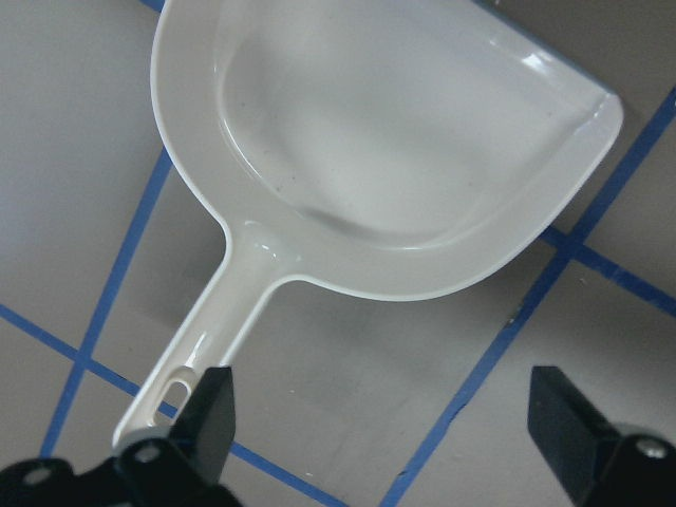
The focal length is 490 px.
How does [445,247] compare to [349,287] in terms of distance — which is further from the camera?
[445,247]

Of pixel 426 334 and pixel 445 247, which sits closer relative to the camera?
pixel 445 247

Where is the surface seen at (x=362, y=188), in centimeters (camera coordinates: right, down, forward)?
(1.0, -3.9, 30.0)

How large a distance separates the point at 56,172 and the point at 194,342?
15.8 cm

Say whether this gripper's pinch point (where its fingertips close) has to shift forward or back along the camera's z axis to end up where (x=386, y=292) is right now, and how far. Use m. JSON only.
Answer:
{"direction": "forward", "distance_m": 0.114}

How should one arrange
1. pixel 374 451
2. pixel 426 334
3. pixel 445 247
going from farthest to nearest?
pixel 374 451 → pixel 426 334 → pixel 445 247

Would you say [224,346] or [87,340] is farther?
[87,340]

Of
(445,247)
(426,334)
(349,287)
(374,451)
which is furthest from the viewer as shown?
(374,451)

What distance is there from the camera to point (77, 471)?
377mm

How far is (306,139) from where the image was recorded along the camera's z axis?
298 millimetres

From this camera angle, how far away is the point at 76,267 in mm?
340

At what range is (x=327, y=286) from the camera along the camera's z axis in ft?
0.91

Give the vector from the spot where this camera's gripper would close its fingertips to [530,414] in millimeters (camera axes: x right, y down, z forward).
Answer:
(42, 8, -16)

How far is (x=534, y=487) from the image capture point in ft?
1.09

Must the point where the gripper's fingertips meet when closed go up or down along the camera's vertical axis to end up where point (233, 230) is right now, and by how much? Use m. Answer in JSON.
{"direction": "up", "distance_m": 0.051}

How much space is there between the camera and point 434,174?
293mm

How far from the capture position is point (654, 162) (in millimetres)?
280

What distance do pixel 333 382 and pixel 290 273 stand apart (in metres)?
0.10

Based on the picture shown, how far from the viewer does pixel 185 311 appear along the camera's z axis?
33.6cm

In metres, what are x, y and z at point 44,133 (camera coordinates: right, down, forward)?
(-0.197, -0.077, 0.321)

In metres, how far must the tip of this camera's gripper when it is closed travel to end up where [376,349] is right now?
0.17

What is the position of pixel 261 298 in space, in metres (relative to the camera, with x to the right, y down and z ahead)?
(-0.049, 0.026, 0.281)

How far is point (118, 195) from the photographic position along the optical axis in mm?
325

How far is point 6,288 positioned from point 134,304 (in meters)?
0.10

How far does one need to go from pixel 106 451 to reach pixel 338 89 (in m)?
0.31

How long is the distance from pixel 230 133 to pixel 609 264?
0.793 feet

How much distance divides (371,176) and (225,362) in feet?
0.45
